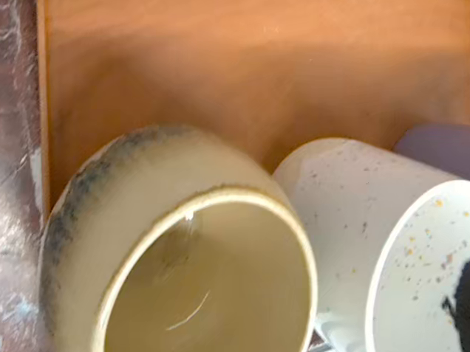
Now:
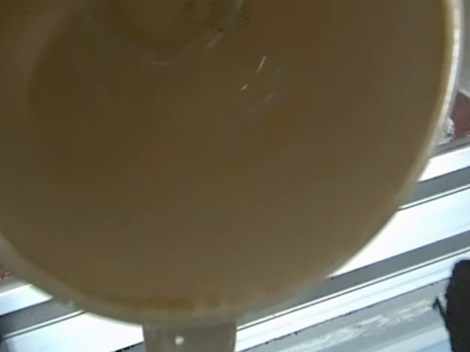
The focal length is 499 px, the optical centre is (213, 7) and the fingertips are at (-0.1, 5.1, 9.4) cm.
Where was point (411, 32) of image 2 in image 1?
[294, 298]
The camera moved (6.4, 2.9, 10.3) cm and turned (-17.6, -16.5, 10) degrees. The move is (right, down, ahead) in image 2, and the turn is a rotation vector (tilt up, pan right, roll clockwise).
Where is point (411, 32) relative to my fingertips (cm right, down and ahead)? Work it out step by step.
Match in image 1: (294, 298)
Lens distortion: small, but non-square pixels can throw off triangulation
Depth ≈ 8.7 cm
Right of the camera = (x - centre x) × depth / focal length = (411 - 213) × 8.7 / 499 = 3.5 cm
Down from the camera = (y - centre y) × depth / focal length = (32 - 7) × 8.7 / 499 = 0.4 cm
From the fingertips = (right, down, depth) - fingertips = (3.5, 0.4, 8.7) - (-0.1, 5.1, 9.4) = (3.6, -4.7, -0.7) cm
Is that point where the fingertips would close? no
